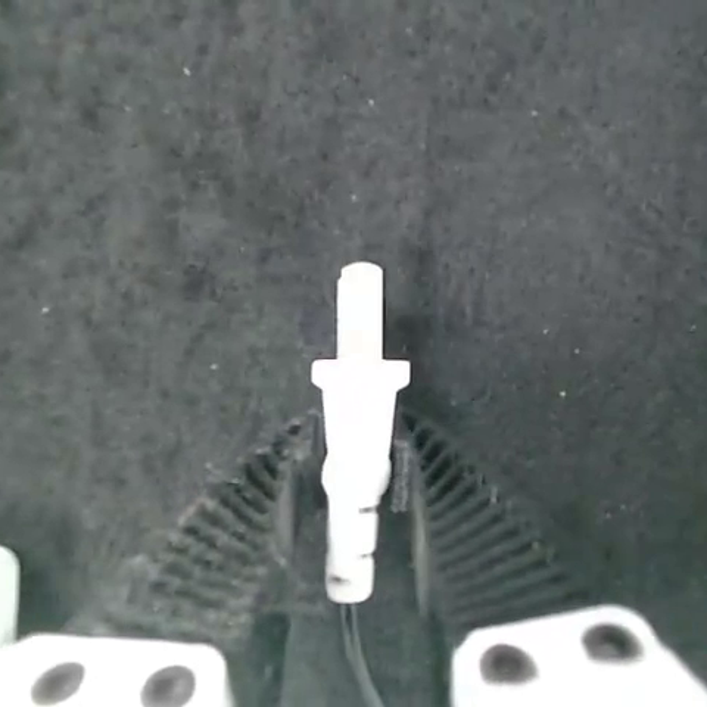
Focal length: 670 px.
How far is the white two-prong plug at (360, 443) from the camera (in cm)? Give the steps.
Actual size ~ 5.8 cm
Opposite edges: (360, 262), (360, 601)
Size in the image = 601 - 262 = 339 px
Distance = focal length * actual size / size in the image = 670 * 5.8 / 339 = 11.5 cm
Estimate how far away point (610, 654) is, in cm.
7.7
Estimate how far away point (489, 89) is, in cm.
11.6
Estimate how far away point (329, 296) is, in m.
0.120
